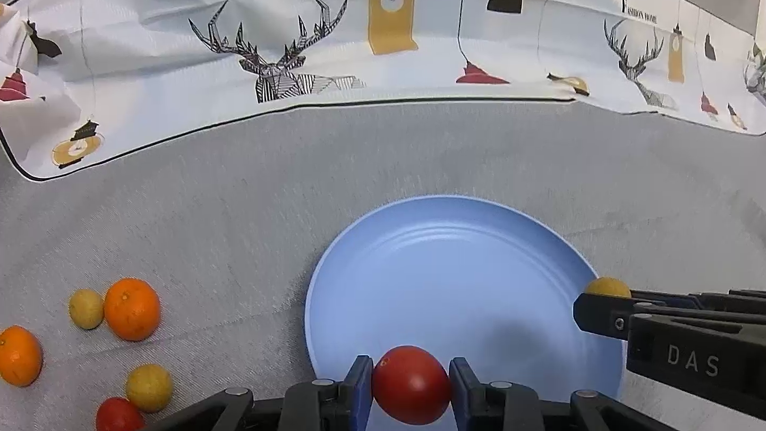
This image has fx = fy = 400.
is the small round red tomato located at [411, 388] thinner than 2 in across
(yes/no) Yes.
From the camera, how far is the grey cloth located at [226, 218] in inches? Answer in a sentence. I'd say 10 in.
